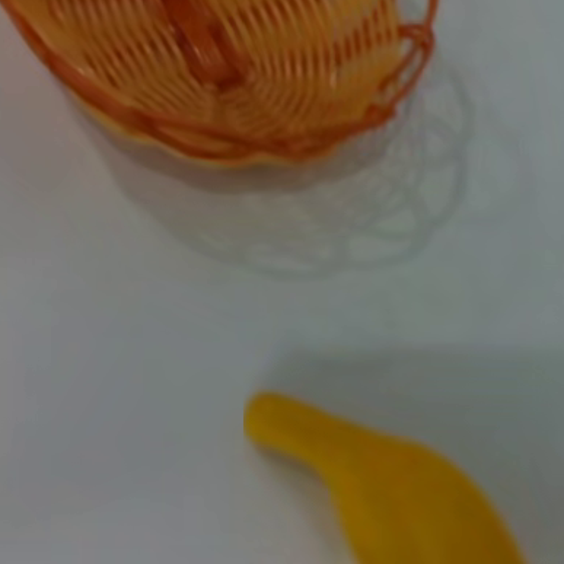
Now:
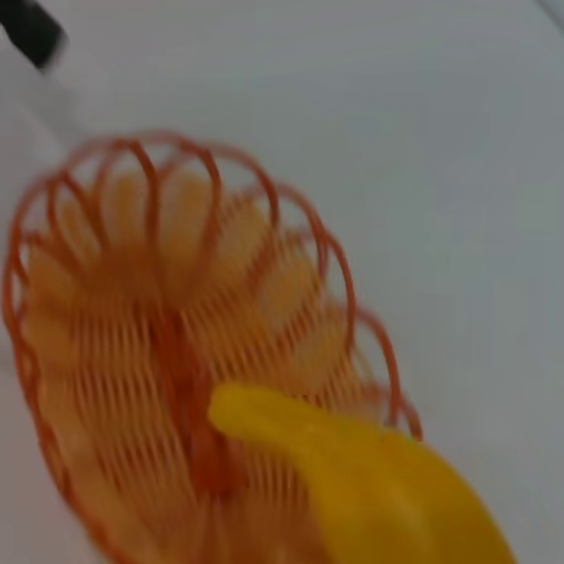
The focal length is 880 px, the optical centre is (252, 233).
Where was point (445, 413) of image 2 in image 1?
out of view
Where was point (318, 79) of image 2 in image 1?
out of view
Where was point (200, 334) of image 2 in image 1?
out of view
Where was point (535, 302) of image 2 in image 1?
out of view
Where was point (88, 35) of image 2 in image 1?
out of view
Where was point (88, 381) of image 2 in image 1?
out of view
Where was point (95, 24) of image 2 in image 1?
out of view
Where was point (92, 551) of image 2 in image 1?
[100, 153]
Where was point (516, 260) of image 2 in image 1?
out of view
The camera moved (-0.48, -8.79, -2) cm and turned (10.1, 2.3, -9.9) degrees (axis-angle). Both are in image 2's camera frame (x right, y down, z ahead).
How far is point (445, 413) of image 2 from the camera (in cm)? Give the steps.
Same point in image 1: out of view, so can't triangulate
Estimated depth ~ 34.5 cm
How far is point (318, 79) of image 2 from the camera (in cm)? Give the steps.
Same point in image 1: out of view, so can't triangulate
Estimated depth ~ 45.2 cm
